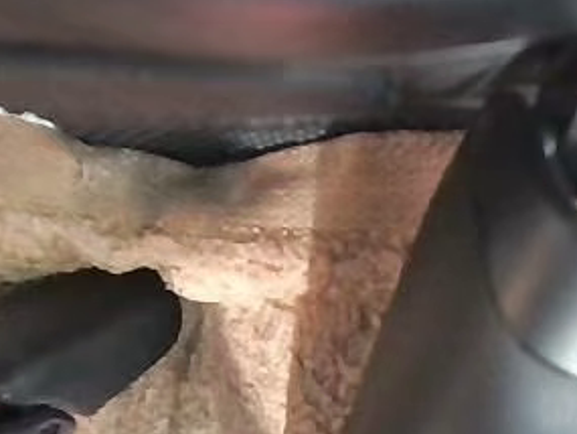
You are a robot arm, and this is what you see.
Operator: How far is the spot at [1, 177] from me, looking through this camera?
Robot: Approximately 10.0 centimeters
Operator: How far is the spot at [341, 376] from me, looking through this camera?
Robot: Approximately 9.6 centimeters
Operator: How far is the spot at [55, 384] from me, looking through this camera?
Robot: Approximately 10.1 centimeters
Operator: How far is the spot at [254, 432] from me, looking through this camera?
Robot: Approximately 10.5 centimeters
Operator: How far is the spot at [282, 49] from me, looking through this camera?
Robot: Approximately 6.7 centimeters
Operator: How far is the spot at [349, 226] from me, looking through this camera?
Robot: Approximately 9.6 centimeters
Operator: Checking: how far is the spot at [349, 226] from the spot at [55, 384]?
Robot: Approximately 5.5 centimeters
Operator: How far is the spot at [179, 414] from where the picture was taken?
Robot: Approximately 12.2 centimeters
